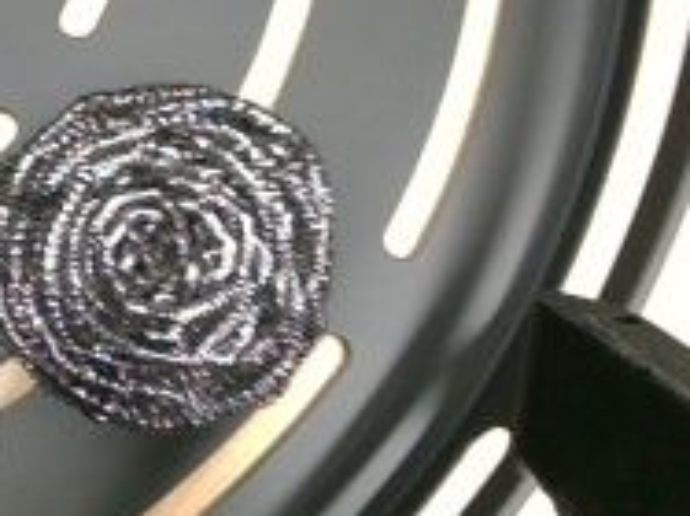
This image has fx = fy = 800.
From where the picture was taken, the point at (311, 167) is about 13.1 centimetres away.
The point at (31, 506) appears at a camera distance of 14.6 centimetres.
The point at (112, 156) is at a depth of 12.1 centimetres.
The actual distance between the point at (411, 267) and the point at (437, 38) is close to 5.0 centimetres.
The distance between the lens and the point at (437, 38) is 18.1 centimetres.
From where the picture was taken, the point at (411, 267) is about 17.3 centimetres away.
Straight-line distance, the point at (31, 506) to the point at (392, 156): 10.3 centimetres.
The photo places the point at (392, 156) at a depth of 17.5 centimetres.
